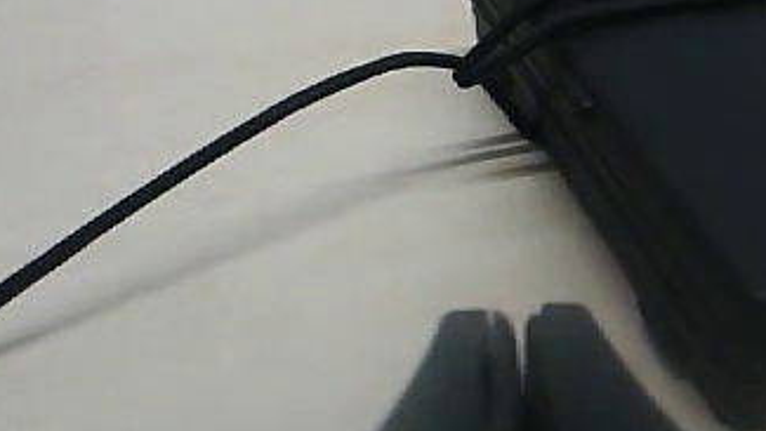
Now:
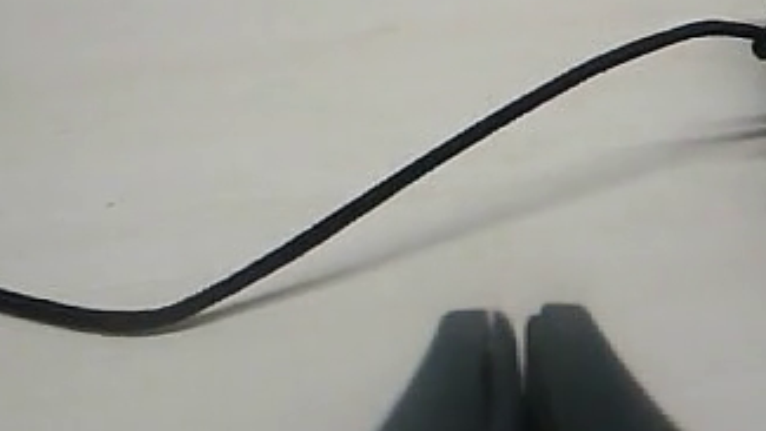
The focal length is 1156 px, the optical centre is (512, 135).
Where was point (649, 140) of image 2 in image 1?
[359, 173]
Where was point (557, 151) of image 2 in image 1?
[265, 191]
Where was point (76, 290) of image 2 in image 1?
out of view
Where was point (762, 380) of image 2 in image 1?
hidden
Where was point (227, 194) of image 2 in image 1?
out of view
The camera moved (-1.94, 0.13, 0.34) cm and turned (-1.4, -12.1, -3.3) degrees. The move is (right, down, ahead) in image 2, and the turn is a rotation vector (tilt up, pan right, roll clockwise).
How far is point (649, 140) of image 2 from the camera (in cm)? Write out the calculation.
In image 1: (359, 173)
Lens distortion: small
With the camera's turn undone = (359, 173) rotated by (1.4, 12.1, 3.3) degrees = (603, 143)
Shift in x = 603 − 649 = -46 px
Pixels from centre = 603 − 512 = 91 px
Depth = (focal length × move right − pixels from centre × move ahead) ÷ shift = (1156 × (-1.94) − 91 × 0.34) ÷ (-46) = (-2242.64 − 30.94) ÷ (-46) = -2273.58 ÷ (-46) = 49.4 cm
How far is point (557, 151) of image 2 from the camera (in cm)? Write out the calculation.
In image 1: (265, 191)
Lens distortion: small
With the camera's turn undone = (265, 191) rotated by (1.4, 12.1, 3.3) degrees = (511, 155)
Shift in x = 511 − 557 = -46 px
Pixels from centre = 511 − 512 = -1 px
Depth = (focal length × move right − pixels from centre × move ahead) ÷ shift = (1156 × (-1.94) − (-1) × 0.34) ÷ (-46) = (-2242.64 − (-0.34)) ÷ (-46) = -2242.3 ÷ (-46) = 48.7 cm
